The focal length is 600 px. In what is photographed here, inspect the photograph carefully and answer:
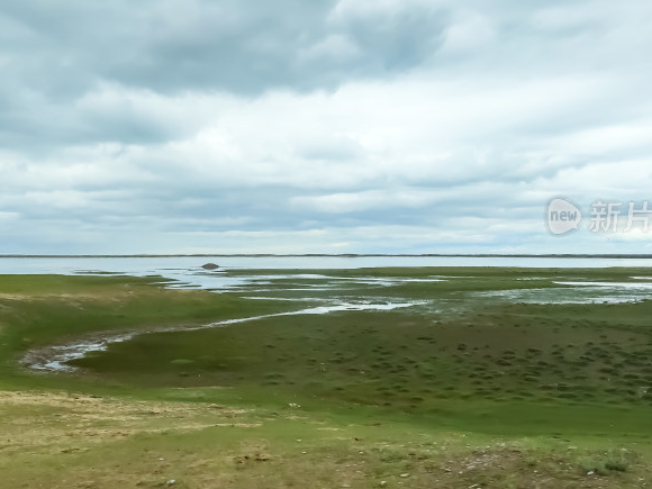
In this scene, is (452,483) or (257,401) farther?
(257,401)

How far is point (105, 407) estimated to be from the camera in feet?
61.2

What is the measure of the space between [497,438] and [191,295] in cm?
4393

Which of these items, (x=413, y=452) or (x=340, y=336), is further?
(x=340, y=336)

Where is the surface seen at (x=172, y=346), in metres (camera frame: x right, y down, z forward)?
(-8.31, 5.55, 33.46)

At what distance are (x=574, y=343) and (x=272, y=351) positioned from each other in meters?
15.6

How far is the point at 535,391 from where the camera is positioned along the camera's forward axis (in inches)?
887

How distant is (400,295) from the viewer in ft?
205

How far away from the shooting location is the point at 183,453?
12927mm

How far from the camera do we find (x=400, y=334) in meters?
35.0

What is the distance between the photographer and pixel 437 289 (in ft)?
224

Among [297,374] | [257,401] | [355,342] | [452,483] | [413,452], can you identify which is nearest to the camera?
[452,483]

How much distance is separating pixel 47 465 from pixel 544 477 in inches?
371

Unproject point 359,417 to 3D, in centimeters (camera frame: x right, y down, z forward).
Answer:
(100, 512, 1813)

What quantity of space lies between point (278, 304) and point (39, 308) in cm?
1905

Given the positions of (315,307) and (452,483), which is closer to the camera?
(452,483)

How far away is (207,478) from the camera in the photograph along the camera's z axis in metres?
11.4

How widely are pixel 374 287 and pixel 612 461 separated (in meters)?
63.7

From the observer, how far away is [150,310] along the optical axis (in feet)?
157

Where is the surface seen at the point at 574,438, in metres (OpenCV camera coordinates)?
(6.14, 4.79, 14.91)

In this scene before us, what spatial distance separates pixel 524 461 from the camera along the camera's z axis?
1137cm

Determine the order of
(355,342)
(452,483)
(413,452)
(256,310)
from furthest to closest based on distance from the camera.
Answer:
1. (256,310)
2. (355,342)
3. (413,452)
4. (452,483)

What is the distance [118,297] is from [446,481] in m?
44.8
